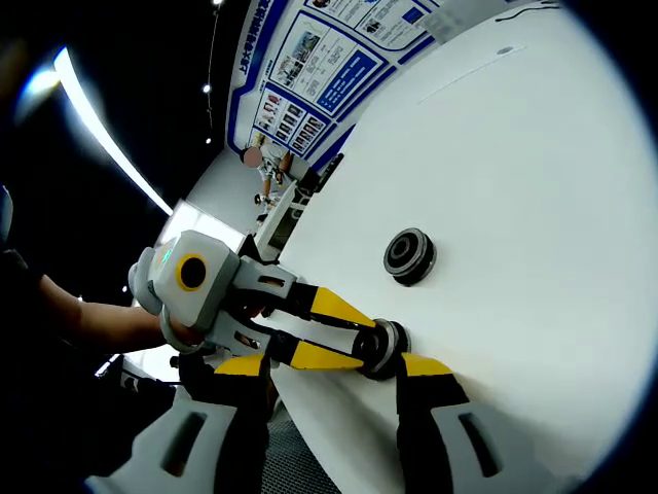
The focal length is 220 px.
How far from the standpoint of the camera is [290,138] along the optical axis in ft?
10.807

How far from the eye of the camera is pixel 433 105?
291 mm

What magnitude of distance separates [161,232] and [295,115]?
3692mm

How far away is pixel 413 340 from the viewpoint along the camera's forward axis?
13.3cm

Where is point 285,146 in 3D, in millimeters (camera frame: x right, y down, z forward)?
(-879, -1958, 3573)

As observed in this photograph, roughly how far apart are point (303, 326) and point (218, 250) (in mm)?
174

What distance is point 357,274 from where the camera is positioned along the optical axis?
9.31 inches

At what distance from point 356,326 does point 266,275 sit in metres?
0.082

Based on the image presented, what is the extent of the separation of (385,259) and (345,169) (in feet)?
1.372

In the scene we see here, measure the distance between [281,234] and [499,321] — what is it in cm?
260.6

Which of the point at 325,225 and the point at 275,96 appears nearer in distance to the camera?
the point at 325,225

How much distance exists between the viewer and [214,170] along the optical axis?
4.207 meters

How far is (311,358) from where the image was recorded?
0.132m

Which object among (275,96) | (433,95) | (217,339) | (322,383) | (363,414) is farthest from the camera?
(275,96)

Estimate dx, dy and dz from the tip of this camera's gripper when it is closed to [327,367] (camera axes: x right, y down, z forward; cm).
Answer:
(-0.8, 1.3, 0.2)

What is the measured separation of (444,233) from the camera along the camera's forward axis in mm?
158

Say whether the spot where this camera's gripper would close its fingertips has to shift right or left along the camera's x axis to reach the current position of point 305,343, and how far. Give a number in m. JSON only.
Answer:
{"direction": "left", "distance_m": 0.023}

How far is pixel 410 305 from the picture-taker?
0.498ft

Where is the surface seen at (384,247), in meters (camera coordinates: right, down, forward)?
(0.052, -0.006, 0.221)

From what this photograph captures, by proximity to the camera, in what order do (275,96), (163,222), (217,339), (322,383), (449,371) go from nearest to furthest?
(449,371) < (217,339) < (322,383) < (275,96) < (163,222)

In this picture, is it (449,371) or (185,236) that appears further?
(185,236)

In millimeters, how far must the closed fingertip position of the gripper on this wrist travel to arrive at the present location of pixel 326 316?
29

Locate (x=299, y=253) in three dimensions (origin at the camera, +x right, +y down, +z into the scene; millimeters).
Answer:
(-74, 0, 472)

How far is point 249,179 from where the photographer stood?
4429 mm

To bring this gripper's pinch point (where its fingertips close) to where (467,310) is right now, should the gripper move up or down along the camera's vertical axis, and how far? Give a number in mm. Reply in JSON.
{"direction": "up", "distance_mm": 28}
